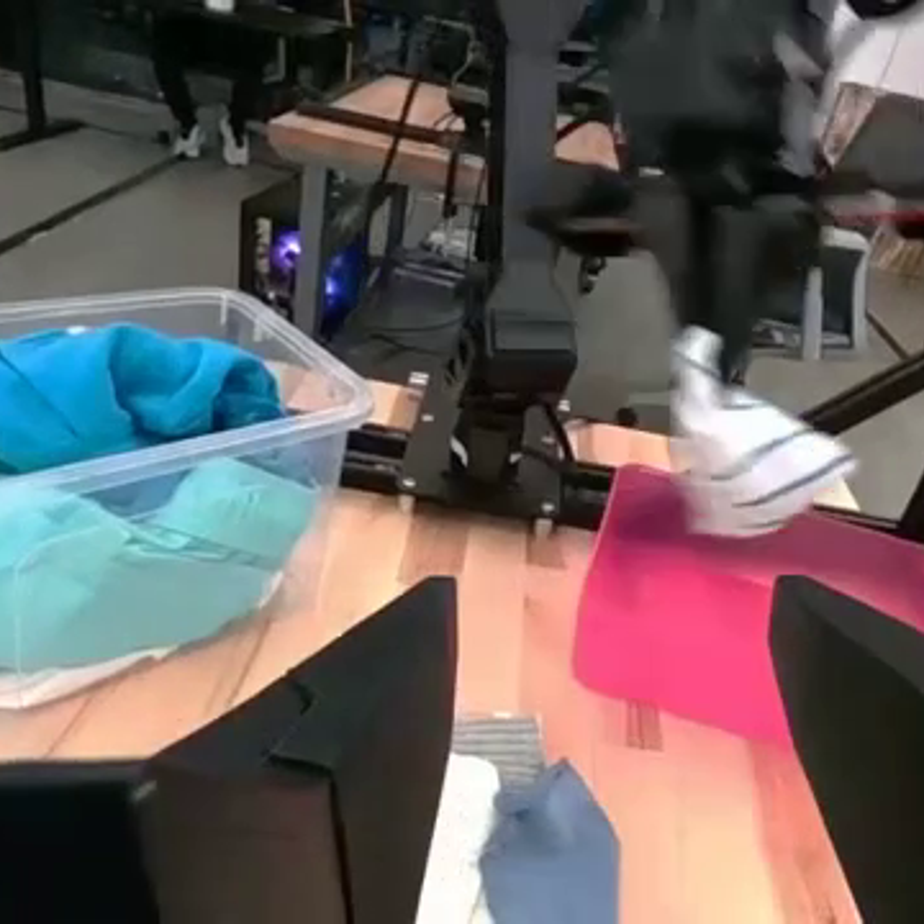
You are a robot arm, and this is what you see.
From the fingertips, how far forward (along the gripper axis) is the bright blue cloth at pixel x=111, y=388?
12.5in.
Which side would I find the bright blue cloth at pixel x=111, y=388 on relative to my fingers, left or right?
Left.
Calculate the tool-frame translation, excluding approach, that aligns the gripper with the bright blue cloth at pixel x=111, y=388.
Left 9.4in; down 2.0in.
